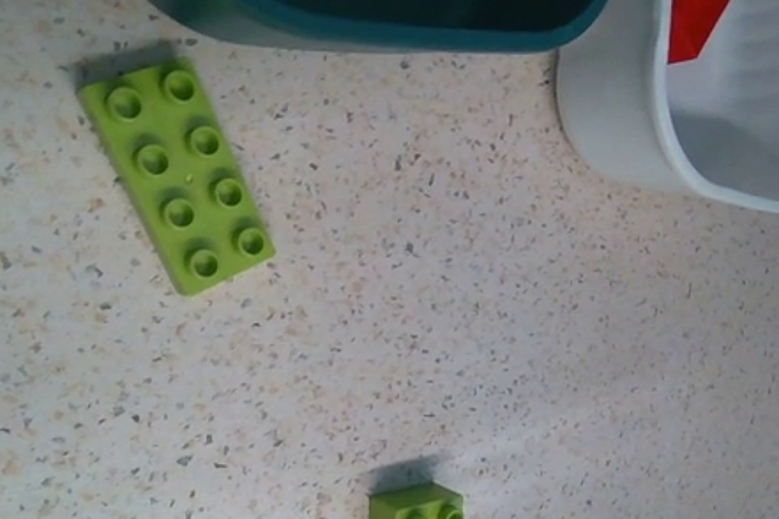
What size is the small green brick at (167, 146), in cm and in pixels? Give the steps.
True span: about 6.2 cm
Opposite edges: (131, 72), (230, 276)
Span in the image = sqrt((230 - 131)^2 + (276 - 72)^2) = 227 px
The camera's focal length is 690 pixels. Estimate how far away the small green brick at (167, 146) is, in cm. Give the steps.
Distance = focal length * true span / span in the image = 690 * 6.2 / 227 = 18.8 cm
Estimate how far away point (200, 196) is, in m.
0.204
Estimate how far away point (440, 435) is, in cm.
28.6
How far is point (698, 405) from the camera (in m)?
0.408
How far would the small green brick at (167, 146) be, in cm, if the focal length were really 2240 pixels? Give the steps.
Distance = focal length * true span / span in the image = 2240 * 6.2 / 227 = 61.2 cm
